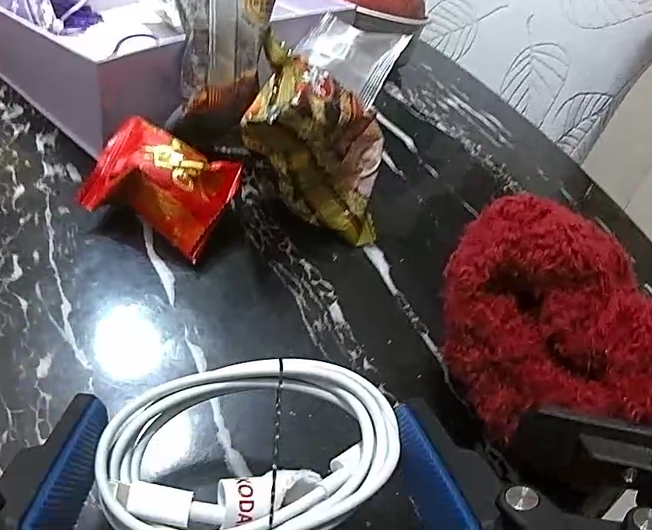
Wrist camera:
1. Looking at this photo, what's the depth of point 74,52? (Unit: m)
0.192
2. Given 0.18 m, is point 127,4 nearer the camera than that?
no
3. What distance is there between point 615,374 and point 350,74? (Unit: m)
0.218
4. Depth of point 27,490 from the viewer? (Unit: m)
0.068
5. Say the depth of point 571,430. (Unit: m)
0.120
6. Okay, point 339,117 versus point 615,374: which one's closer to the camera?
point 615,374
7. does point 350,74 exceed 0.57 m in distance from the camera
no
